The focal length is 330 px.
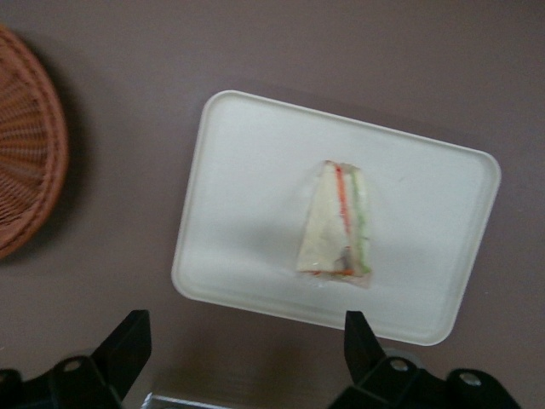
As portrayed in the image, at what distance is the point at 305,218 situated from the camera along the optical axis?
1.378ft

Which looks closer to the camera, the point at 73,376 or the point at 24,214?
the point at 73,376

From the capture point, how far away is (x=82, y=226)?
0.41m

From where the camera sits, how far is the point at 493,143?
1.357 feet

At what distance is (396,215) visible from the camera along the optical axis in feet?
1.39

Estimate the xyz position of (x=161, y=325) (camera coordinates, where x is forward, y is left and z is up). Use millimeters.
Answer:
(438, 151, -156)

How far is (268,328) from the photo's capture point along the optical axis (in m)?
0.44

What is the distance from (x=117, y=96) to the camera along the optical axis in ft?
1.29

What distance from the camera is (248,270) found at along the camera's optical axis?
1.402 feet

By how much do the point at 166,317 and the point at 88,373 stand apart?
359mm

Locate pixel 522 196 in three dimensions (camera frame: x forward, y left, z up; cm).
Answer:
(42.4, -32.0, 1.6)

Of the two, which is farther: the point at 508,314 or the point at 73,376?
the point at 508,314

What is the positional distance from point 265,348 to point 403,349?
0.19 metres

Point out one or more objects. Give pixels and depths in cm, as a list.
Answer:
- basket (25, 171): 39.3 cm
- sandwich (336, 227): 42.3 cm

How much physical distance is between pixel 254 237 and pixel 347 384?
0.25 meters

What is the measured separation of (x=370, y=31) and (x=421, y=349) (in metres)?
0.42

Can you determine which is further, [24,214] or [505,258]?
[505,258]

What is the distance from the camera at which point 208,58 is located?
0.39 meters
